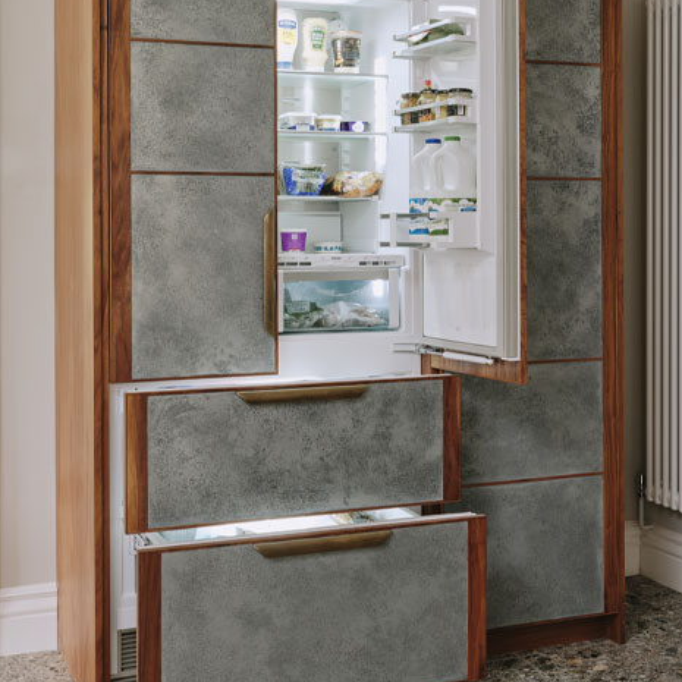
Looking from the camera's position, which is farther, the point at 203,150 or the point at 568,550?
the point at 568,550

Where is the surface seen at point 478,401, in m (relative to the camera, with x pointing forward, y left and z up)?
(3.15, -0.41, -0.18)

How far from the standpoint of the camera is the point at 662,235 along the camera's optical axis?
3809mm

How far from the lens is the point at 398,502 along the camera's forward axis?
289 centimetres

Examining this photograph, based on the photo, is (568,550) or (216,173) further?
(568,550)

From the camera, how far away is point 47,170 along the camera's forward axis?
3.28 metres

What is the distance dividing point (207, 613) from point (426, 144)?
1396 mm

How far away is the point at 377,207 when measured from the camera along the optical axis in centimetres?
310

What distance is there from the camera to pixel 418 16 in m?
3.02

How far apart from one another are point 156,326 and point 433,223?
79 cm

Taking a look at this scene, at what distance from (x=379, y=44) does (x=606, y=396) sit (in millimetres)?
1290

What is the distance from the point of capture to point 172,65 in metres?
2.70

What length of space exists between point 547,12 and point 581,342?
3.30ft

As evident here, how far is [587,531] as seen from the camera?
3274 millimetres

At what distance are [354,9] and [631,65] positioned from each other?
4.41 feet

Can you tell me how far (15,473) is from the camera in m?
3.33

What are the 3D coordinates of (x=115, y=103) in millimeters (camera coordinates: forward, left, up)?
(2669, 575, 605)

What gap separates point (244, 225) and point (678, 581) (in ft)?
7.16

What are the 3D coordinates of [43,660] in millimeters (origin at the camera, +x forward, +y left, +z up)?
(3284, 910, -977)

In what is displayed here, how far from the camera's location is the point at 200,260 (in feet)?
9.04
